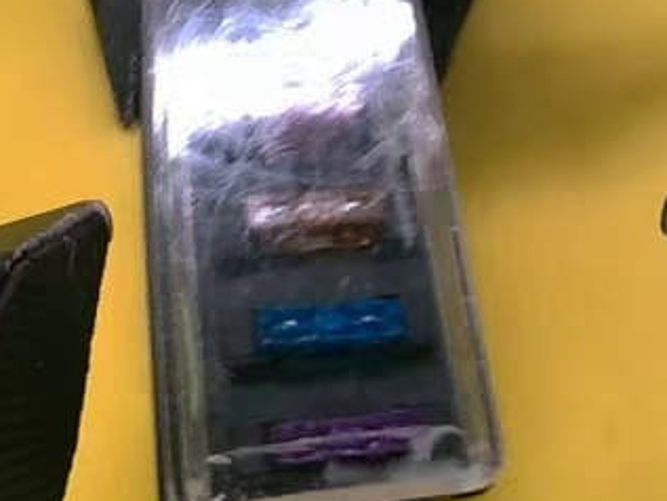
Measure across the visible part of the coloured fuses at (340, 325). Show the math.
Physical span ≈ 2.1 cm
Endpoints: (257, 334), (406, 319)
Apparent span = √((406 - 257)² + (334 - 319)²) = 150 px
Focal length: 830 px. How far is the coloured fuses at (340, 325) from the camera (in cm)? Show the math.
Distance from the camera = focal length · physical span / apparent span = 830 · 2.1 / 150 = 11.6 cm
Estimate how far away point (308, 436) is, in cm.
10.9
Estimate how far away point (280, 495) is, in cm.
10.7
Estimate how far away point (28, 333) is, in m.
0.07
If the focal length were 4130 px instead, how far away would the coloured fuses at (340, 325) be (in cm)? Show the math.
Distance from the camera = focal length · physical span / apparent span = 4130 · 2.1 / 150 = 57.8 cm
